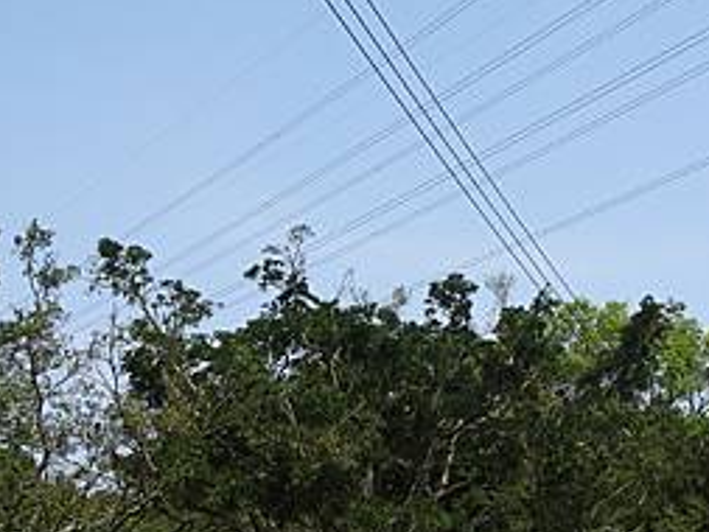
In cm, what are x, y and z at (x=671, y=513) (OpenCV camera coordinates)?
(745, 584, 2921)

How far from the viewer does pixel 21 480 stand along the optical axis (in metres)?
24.7

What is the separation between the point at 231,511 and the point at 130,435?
203 inches

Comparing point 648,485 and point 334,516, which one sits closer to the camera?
point 334,516

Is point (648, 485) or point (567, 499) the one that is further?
point (648, 485)

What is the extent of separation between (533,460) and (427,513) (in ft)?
7.57

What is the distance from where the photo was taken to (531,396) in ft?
66.2

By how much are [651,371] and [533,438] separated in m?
3.28

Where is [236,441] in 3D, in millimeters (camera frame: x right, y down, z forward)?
(-1697, 2568, 18765)

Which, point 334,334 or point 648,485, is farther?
point 648,485

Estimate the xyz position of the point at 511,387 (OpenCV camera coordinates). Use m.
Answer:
(2.55, 1.98, 20.34)

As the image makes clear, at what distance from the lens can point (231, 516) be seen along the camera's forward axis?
19553 mm

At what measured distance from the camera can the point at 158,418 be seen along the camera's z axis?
2094cm

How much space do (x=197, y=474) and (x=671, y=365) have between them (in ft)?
111

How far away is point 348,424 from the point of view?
1882 cm

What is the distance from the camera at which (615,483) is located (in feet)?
69.7

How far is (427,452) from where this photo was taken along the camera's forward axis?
20506 millimetres

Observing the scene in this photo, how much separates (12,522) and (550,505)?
36.2 ft

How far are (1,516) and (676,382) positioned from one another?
101ft

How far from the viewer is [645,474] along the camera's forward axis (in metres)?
23.4

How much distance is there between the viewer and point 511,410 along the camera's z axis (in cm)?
2016
